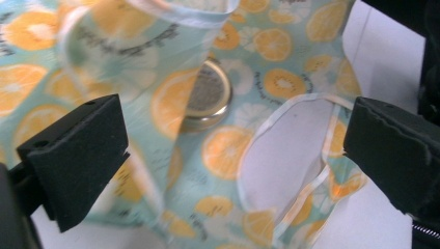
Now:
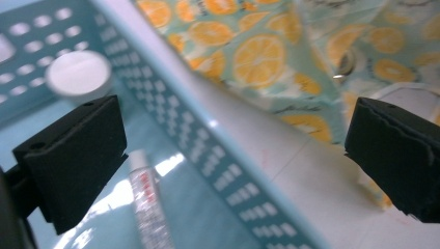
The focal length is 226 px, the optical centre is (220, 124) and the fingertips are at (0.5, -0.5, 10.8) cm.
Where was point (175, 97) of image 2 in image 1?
out of view
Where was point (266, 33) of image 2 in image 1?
[48, 104]
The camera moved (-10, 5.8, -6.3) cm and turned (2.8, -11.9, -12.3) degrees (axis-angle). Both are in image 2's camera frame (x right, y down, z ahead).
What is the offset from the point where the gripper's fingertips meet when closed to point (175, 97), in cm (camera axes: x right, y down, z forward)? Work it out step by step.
In image 1: out of view, so can't triangulate
Depth: about 14.4 cm
Right of the camera = (x - centre x) * depth / focal length = (175 - 220) * 14.4 / 226 = -2.9 cm
Down from the camera = (y - centre y) * depth / focal length = (97 - 124) * 14.4 / 226 = -1.7 cm
Offset = (right, down, depth) - fingertips = (-2.9, -1.7, 14.4) - (0.5, -0.5, 10.8) = (-3.4, -1.2, 3.6) cm
Between the fingers? no
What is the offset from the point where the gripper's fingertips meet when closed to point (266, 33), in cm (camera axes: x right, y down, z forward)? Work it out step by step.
In image 1: (48, 104)
Lens distortion: small
With the camera's turn undone = (48, 104) rotated by (-2.8, 11.9, 12.3) degrees = (119, 90)
Disparity in x = 119 - 266 = -147 px
Pixels from centre = 119 - 220 = -101 px
Depth = (focal length * move right - pixels from centre * move ahead) / disparity = (226 * (-10) - (-101) * (-6.3)) / (-147) = (-2260 - 636.3) / (-147) = -2896.3 / (-147) = 19.7 cm
Right of the camera = (x - centre x) * depth / focal length = (266 - 220) * 19.7 / 226 = 4.0 cm
Down from the camera = (y - centre y) * depth / focal length = (33 - 124) * 19.7 / 226 = -7.9 cm
Offset = (right, down, depth) - fingertips = (4.0, -7.9, 19.7) - (0.5, -0.5, 10.8) = (3.5, -7.4, 8.9) cm
Between the fingers? no
